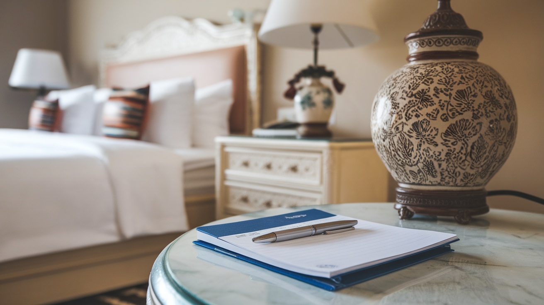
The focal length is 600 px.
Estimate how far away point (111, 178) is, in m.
1.617
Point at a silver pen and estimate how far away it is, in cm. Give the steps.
Location: (307, 231)
Edges: (251, 240), (355, 223)
Span in the image = √((355 - 251)² + (240 - 223)²) = 105 px
Actual span ≈ 11.2 cm
Depth = focal length · actual span / span in the image = 600 · 11.2 / 105 = 64.0 cm
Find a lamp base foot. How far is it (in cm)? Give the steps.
Location: (442, 203)
Edges: (397, 202), (488, 206)
Span in the image = √((488 - 397)² + (206 - 202)²) = 91 px
Actual span ≈ 11.3 cm
Depth = focal length · actual span / span in the image = 600 · 11.3 / 91 = 74.5 cm
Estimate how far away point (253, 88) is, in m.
2.126
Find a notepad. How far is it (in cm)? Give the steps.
Location: (324, 245)
Edges: (197, 237), (450, 250)
Span in the image = √((450 - 197)² + (250 - 237)²) = 253 px
Actual span ≈ 25.3 cm
Depth = focal length · actual span / span in the image = 600 · 25.3 / 253 = 60.0 cm
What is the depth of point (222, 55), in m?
2.229
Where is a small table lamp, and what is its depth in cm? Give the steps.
Location: (41, 80)
Edges: (36, 49), (45, 129)
Span in the image = √((45 - 36)² + (129 - 49)²) = 81 px
Actual span ≈ 45.1 cm
Depth = focal length · actual span / span in the image = 600 · 45.1 / 81 = 334.1 cm
